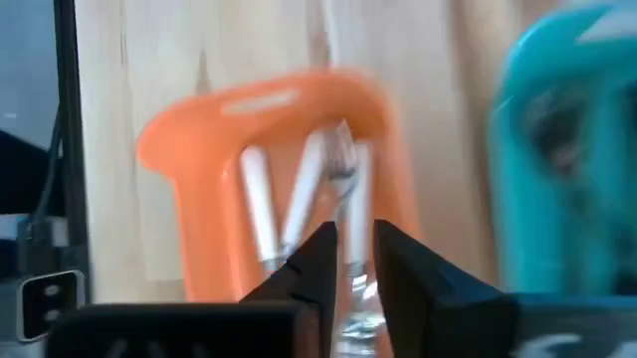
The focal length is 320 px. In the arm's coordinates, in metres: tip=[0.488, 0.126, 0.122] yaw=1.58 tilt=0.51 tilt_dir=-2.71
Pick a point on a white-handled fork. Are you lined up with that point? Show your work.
White-handled fork: pixel (350, 215)
Where the gripper would land: (380, 223)
Gap right in the picture ≈ -0.020 m
Gap up in the picture ≈ 0.005 m
Picture right, in the arm's axes = (cos(yaw), sin(yaw)) = (cos(1.58), sin(1.58)) = (-0.009, 1.000)
Picture up, in the arm's axes = (-sin(yaw), cos(yaw)) = (-1.000, -0.009)
Move = gap right × picture right + gap up × picture up = -0.020 × (-0.009, 1.000) + 0.005 × (-1.000, -0.009) = (-0.005, -0.020) m
Goal = tip + move = (0.488, 0.126) + (-0.005, -0.020) = (0.483, 0.106) m
Distance to move = √((-0.005)² + (-0.020)²) = 0.021 m
Lined up (within 0.02 m)? 0.021 ≥ 0.02, so no
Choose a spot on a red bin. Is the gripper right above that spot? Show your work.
Red bin: pixel (189, 208)
Where the gripper would land: (380, 223)
Gap right in the picture ≈ -0.120 m
Gap up in the picture ≈ 0.010 m
Picture right, in the arm's axes = (cos(yaw), sin(yaw)) = (cos(1.58), sin(1.58)) = (-0.009, 1.000)
Picture up, in the arm's axes = (-sin(yaw), cos(yaw)) = (-1.000, -0.009)
Move = gap right × picture right + gap up × picture up = -0.120 × (-0.009, 1.000) + 0.010 × (-1.000, -0.009) = (-0.009, -0.120) m
Goal = tip + move = (0.488, 0.126) + (-0.009, -0.120) = (0.479, 0.006) m
Distance to move = √((-0.009)² + (-0.120)²) = 0.120 m
Lined up (within 0.02 m)? 0.120 ≥ 0.02, so no
